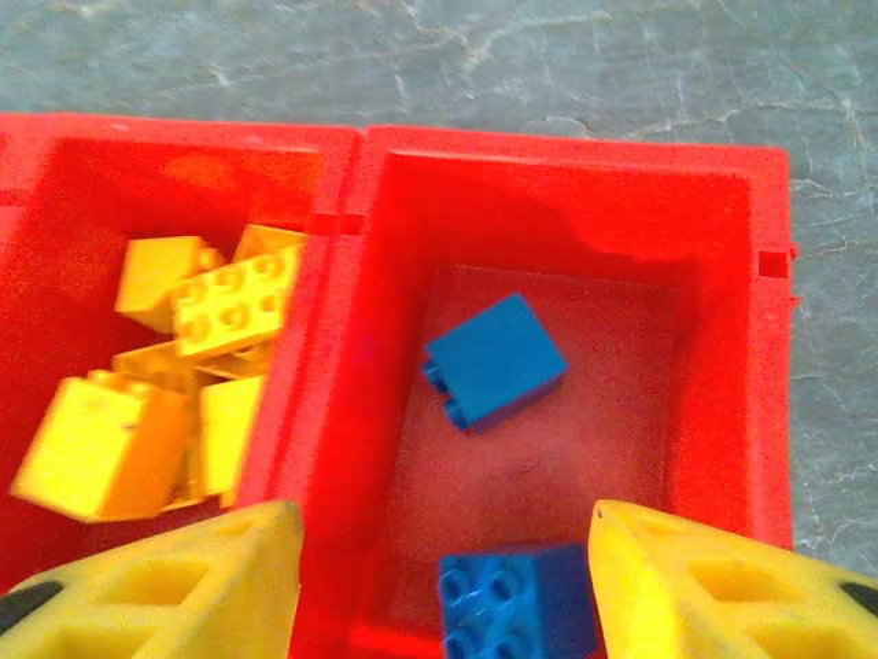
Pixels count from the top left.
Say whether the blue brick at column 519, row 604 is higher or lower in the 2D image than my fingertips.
The blue brick at column 519, row 604 is lower in the 2D image.
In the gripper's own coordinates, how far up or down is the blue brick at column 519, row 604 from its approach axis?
Move the gripper 5.7 cm down.
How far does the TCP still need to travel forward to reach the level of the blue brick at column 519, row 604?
It's 2.7 cm.
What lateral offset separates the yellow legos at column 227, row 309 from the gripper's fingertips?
My estimate is 8.1 cm to the left.
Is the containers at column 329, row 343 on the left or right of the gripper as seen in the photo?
Left, no doubt.
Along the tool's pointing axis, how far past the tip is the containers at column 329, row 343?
5.8 cm along the approach axis.
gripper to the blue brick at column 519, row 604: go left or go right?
That's right.
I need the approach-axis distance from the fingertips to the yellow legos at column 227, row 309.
About 11.2 cm.
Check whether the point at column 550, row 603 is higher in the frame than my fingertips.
No.
